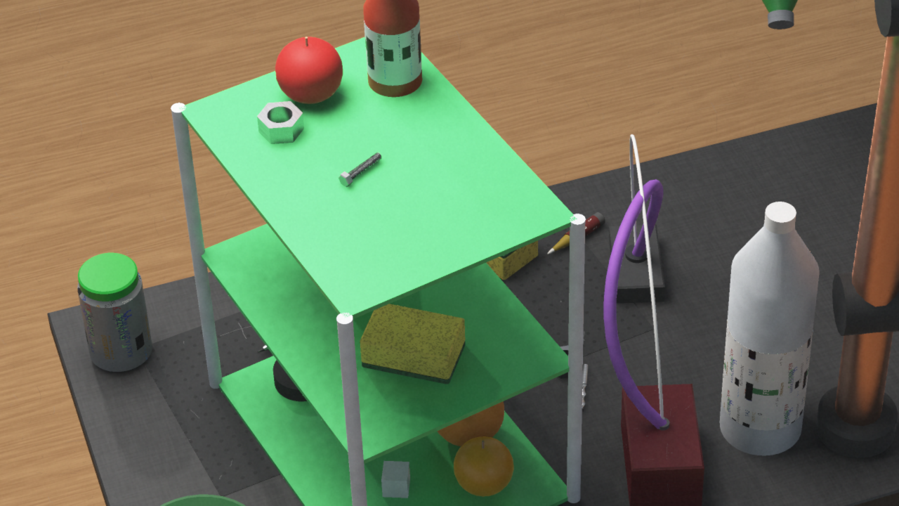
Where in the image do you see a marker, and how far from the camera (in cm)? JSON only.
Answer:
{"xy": [590, 228], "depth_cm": 276.2}

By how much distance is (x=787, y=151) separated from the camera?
2870 mm

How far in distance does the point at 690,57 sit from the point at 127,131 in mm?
1002

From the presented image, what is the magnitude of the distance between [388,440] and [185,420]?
376 mm

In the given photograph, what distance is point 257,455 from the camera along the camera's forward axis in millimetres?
2535

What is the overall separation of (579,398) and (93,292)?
0.55 metres

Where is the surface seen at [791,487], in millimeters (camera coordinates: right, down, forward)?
(359, 246, 2483)

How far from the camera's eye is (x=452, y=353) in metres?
2.31

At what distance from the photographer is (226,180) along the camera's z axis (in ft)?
13.14

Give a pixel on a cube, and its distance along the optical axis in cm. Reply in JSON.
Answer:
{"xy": [395, 479], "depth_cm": 246.2}

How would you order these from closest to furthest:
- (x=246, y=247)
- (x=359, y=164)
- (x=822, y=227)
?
(x=359, y=164) < (x=246, y=247) < (x=822, y=227)

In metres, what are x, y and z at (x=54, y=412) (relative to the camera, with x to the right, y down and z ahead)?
(-0.606, 0.244, 3.628)

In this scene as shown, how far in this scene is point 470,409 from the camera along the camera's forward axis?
230.1 centimetres

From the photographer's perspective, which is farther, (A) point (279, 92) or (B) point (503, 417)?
(B) point (503, 417)

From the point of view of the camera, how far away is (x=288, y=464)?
2.52 m

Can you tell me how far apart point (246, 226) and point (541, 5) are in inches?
30.22

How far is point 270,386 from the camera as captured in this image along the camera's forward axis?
260.0cm

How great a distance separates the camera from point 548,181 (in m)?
3.98

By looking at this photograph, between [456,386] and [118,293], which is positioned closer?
[456,386]
